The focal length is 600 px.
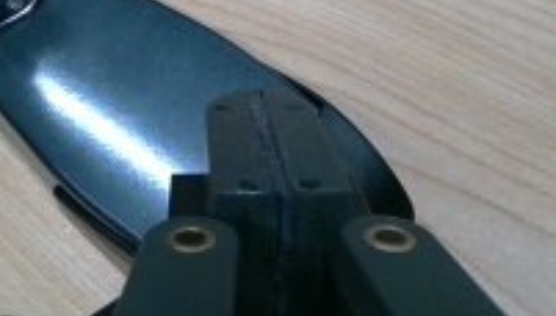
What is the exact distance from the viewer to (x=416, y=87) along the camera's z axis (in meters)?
0.14

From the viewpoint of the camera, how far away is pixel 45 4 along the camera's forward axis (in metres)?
0.14

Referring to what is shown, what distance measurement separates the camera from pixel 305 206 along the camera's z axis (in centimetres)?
7.5

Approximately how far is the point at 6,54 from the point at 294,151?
8.4cm

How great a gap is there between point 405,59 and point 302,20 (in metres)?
0.03

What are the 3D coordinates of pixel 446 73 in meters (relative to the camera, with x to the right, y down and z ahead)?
(0.038, -0.020, 0.141)

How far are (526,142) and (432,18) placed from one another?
0.122 feet

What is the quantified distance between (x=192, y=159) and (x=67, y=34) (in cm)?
5.6

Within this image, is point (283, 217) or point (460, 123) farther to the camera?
point (460, 123)

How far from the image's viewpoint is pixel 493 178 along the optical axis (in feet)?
0.42

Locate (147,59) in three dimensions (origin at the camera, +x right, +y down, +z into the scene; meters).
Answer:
(-0.029, -0.022, 0.129)

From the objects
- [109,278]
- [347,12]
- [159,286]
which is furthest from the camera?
[347,12]

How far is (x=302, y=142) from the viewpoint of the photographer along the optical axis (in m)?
0.08

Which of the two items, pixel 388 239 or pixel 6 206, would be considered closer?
pixel 388 239

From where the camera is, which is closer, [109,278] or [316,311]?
[316,311]

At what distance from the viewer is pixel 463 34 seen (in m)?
0.15

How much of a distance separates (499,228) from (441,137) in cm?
2.2

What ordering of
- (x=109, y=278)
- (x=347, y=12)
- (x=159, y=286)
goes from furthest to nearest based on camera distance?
(x=347, y=12), (x=109, y=278), (x=159, y=286)

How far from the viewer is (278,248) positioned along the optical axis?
3.01 inches

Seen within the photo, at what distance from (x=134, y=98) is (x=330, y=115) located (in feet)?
0.15

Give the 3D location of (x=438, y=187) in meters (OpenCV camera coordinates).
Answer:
(0.032, 0.006, 0.129)

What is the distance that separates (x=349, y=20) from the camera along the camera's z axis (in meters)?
0.15

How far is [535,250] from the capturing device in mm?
123
